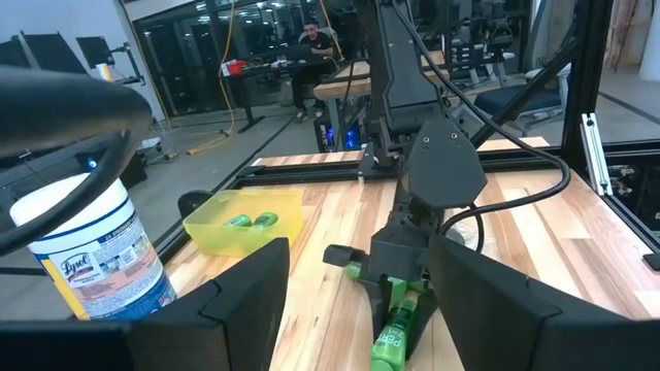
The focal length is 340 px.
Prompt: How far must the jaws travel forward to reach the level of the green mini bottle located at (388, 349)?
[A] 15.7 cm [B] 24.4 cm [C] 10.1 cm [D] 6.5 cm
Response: [A] 15.7 cm

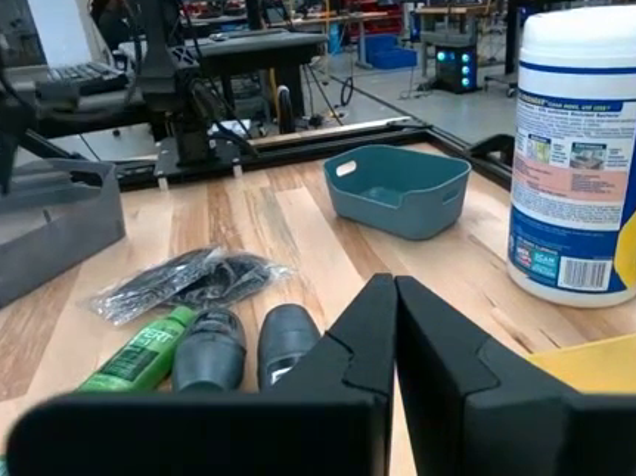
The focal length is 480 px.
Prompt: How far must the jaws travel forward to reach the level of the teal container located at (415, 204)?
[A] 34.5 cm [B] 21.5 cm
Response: [A] 34.5 cm

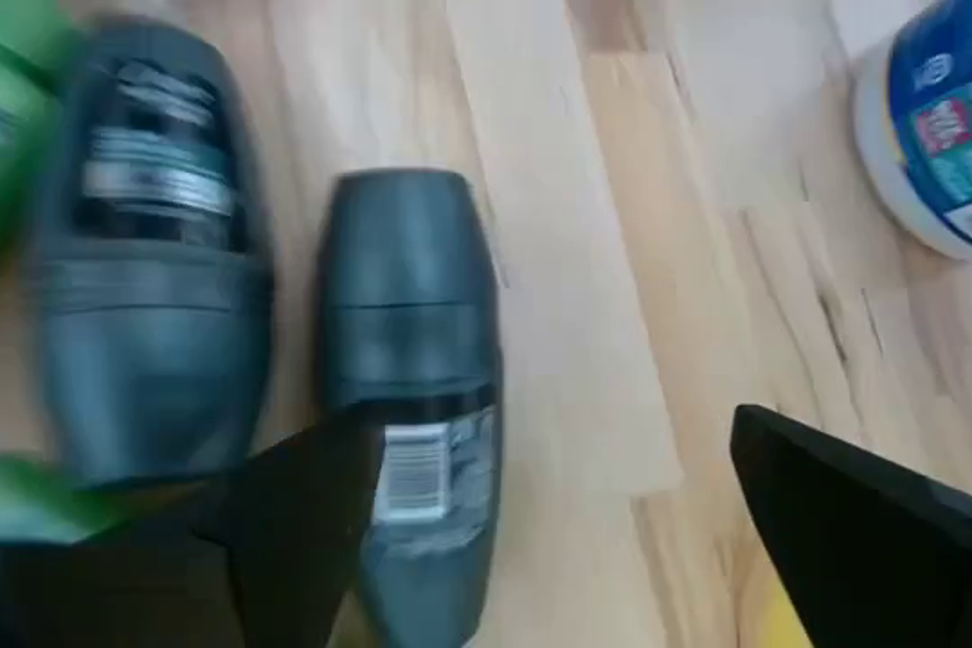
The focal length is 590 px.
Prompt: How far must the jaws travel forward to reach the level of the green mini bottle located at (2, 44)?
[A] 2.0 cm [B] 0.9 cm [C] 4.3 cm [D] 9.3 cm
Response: [C] 4.3 cm

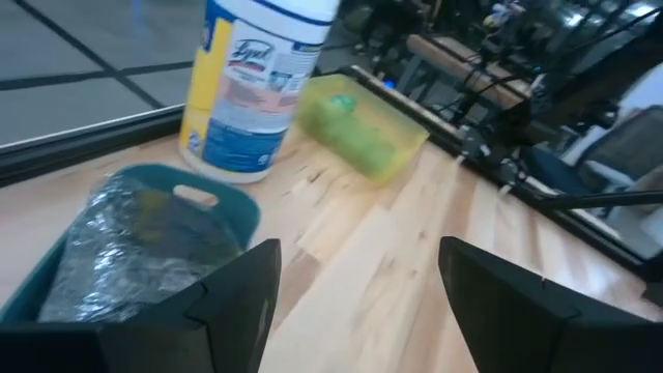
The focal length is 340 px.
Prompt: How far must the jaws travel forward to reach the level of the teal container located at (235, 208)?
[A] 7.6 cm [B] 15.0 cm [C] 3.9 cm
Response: [B] 15.0 cm

